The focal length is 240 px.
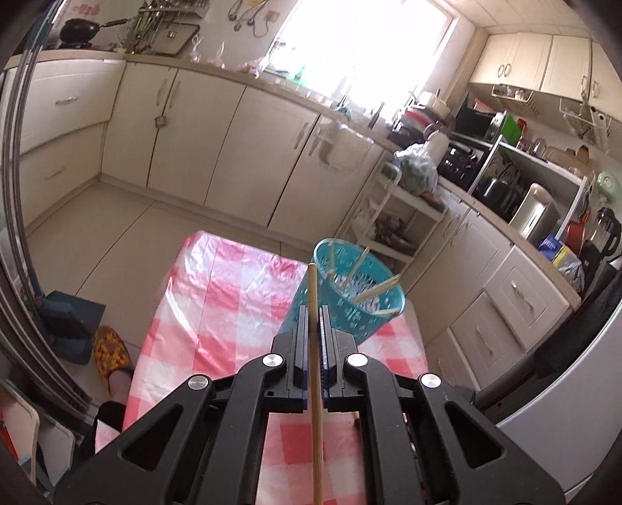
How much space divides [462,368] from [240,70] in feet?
5.959

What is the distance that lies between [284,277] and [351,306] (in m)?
0.247

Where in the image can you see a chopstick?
[316, 373]

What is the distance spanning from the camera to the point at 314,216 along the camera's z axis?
1.279 metres

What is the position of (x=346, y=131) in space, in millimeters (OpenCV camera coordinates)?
(157, -503, 903)

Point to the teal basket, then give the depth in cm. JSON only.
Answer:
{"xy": [362, 315], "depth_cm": 23.9}

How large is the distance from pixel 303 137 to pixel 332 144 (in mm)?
164

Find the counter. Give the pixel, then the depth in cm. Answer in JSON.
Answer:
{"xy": [218, 311], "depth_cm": 33.2}

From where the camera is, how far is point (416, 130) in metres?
1.230

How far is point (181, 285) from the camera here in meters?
0.330

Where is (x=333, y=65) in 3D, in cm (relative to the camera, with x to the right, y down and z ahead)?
(16.6, -128.9, 128.1)

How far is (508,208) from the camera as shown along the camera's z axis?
3.073ft

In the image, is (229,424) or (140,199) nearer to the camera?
(229,424)

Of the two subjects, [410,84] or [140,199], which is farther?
[410,84]

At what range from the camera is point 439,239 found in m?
1.075

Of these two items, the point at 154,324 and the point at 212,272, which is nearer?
the point at 154,324

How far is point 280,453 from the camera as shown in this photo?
0.201 m

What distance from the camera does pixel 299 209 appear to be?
1.247 meters

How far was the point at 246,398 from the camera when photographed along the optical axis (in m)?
0.057

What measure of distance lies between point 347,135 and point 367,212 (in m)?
0.384
